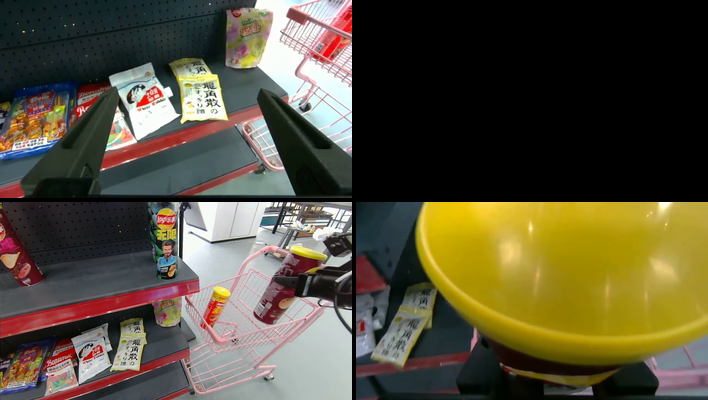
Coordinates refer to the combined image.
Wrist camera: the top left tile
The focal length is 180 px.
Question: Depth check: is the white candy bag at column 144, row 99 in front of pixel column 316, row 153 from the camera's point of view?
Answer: No

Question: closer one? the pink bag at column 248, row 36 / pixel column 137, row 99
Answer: Pixel column 137, row 99, I think.

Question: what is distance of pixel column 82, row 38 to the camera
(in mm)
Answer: It's roughly 520 mm from the lens.

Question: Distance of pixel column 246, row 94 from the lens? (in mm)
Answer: About 592 mm.

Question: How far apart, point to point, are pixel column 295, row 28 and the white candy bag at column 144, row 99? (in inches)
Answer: About 20.6 in.

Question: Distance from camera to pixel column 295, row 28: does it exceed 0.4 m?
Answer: Yes

